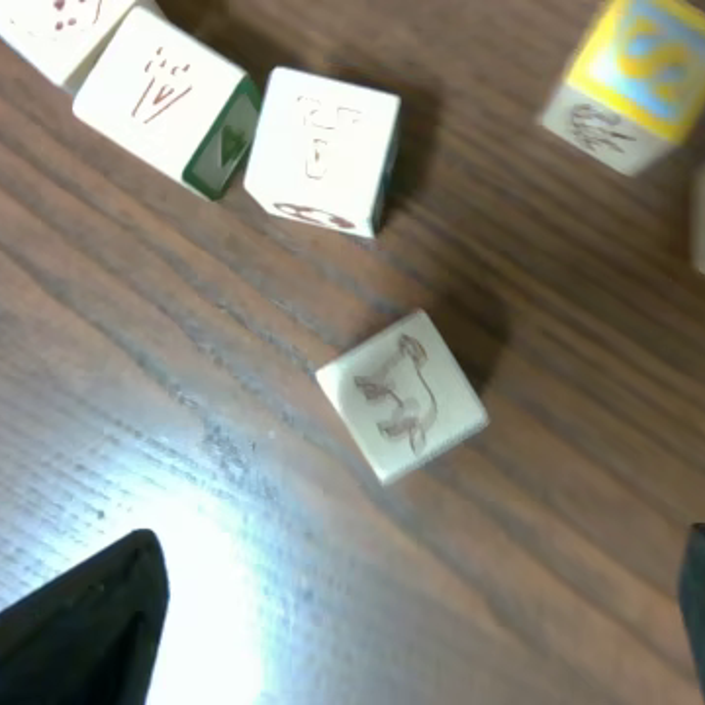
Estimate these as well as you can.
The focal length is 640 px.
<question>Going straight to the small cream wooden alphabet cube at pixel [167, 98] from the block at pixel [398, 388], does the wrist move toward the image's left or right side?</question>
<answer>left</answer>
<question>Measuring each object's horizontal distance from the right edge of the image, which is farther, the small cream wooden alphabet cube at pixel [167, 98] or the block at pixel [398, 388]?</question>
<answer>the small cream wooden alphabet cube</answer>
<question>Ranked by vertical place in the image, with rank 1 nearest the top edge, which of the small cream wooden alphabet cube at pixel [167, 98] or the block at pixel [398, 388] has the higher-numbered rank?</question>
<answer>the block</answer>
